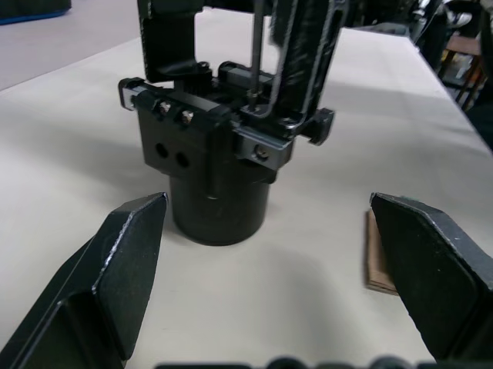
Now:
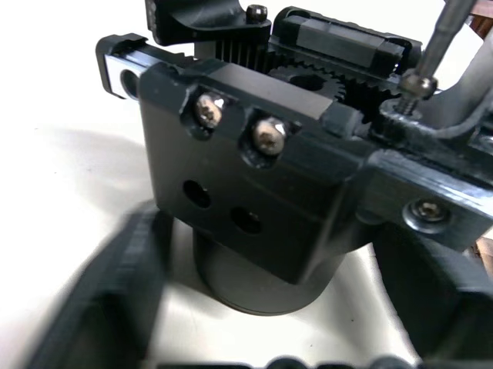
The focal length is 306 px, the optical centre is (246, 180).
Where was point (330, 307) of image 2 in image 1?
[259, 250]
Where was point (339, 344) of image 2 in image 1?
[261, 270]
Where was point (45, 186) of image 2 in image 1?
[79, 176]
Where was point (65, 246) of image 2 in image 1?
[91, 210]
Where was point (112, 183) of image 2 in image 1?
[123, 175]
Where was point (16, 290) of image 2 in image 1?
[61, 232]
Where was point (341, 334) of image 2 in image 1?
[263, 264]
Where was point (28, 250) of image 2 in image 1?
[68, 212]
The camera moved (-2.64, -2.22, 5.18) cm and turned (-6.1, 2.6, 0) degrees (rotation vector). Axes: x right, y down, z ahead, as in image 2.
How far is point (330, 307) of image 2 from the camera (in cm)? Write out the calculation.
In image 1: (259, 250)
Lens distortion: small
With the camera's turn undone = (259, 250) rotated by (6.1, -2.6, 0) degrees = (245, 216)
Disparity in y = 216 − 307 = -91 px
Pixels from centre = 216 − 180 = 36 px
Depth = (focal length × move down − pixels from centre × move ahead) / disparity = (306 × (-2.22) − 36 × 5.18) / (-91) = (-679.32 − 186.48) / (-91) = -865.8 / (-91) = 9.5 cm
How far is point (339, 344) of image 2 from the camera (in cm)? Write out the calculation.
In image 1: (261, 270)
Lens distortion: small
With the camera's turn undone = (261, 270) rotated by (6.1, -2.6, 0) degrees = (247, 235)
Disparity in y = 235 − 344 = -109 px
Pixels from centre = 235 − 180 = 55 px
Depth = (focal length × move down − pixels from centre × move ahead) / disparity = (306 × (-2.22) − 55 × 5.18) / (-109) = (-679.32 − 284.9) / (-109) = -964.22 / (-109) = 8.8 cm
